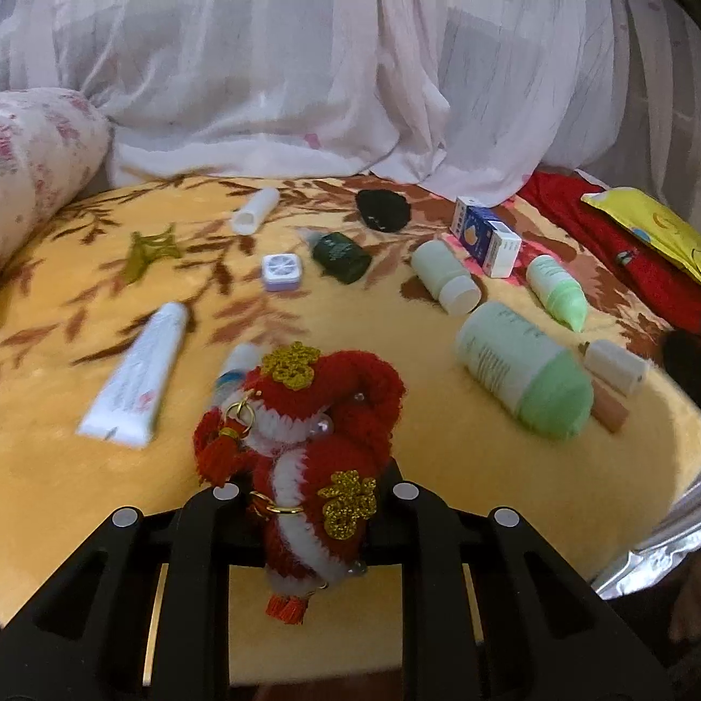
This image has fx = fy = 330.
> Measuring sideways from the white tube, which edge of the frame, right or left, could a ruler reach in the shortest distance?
left
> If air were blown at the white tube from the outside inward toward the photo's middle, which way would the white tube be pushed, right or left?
right
